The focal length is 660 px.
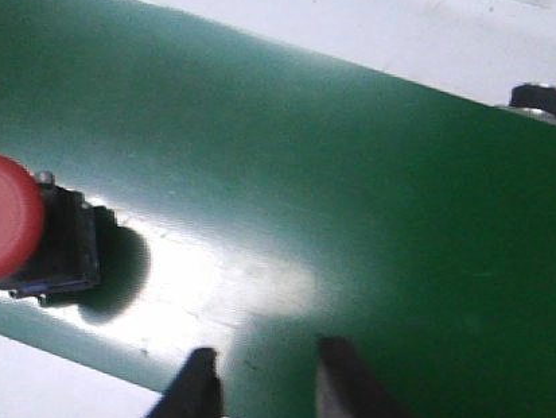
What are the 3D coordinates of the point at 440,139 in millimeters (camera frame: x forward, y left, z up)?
(262, -64, 27)

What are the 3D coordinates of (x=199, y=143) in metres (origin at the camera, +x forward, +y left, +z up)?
(0.264, 0.031, 0.026)

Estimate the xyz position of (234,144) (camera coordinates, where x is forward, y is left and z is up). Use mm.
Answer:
(263, 17, 25)

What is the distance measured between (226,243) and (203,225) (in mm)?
11

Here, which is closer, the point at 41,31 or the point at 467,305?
the point at 467,305

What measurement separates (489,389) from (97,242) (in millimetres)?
157

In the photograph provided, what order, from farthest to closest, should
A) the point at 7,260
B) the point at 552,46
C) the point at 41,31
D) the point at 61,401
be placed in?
the point at 552,46 → the point at 61,401 → the point at 41,31 → the point at 7,260

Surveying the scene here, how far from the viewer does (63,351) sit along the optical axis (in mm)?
251

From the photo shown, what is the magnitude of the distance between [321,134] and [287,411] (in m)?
0.11

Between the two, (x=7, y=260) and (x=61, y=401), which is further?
(x=61, y=401)

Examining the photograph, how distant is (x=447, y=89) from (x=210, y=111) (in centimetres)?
13.5

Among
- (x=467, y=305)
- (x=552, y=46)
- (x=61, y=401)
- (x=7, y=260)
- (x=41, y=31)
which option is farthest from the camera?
(x=552, y=46)

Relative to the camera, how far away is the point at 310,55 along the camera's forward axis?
0.27 m

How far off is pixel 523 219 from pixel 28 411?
0.24 meters

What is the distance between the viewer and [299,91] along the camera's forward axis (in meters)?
0.27

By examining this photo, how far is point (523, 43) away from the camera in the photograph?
342 mm

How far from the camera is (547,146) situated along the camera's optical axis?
0.26 m

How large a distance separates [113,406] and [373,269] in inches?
5.87

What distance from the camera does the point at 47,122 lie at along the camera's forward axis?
267 millimetres

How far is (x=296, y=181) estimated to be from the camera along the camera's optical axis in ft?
0.85

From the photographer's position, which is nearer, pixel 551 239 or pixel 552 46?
pixel 551 239

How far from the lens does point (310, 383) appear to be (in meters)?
0.25

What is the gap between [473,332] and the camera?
0.25 m
